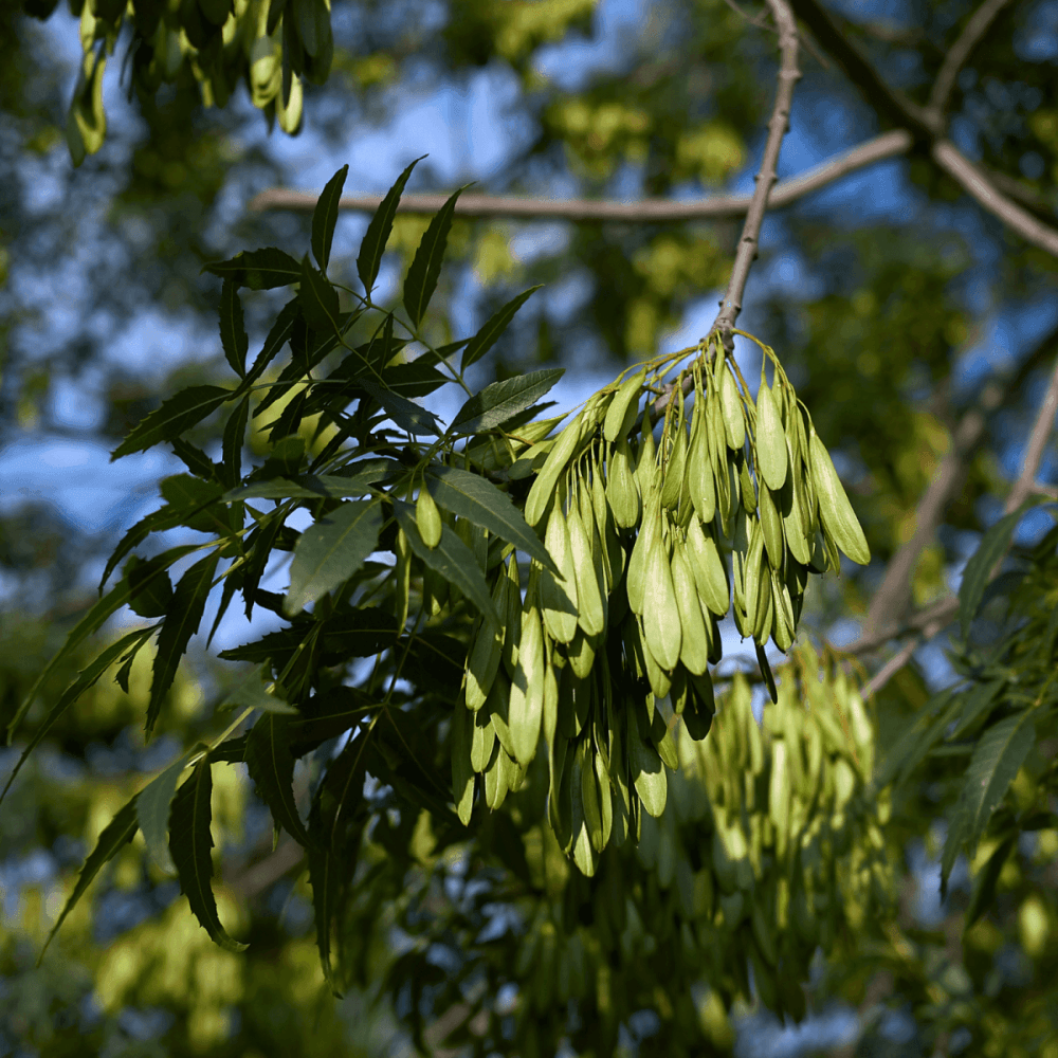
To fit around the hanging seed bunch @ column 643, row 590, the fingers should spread 8.5 cm.
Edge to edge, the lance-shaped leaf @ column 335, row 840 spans 1.4 cm.
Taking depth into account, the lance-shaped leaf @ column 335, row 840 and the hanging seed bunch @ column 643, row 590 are 11.8 cm apart.
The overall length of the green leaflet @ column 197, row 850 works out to 4.7 cm.
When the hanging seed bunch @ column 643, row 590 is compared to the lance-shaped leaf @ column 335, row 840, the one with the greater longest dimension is the hanging seed bunch.
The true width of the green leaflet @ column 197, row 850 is 1.0 cm.
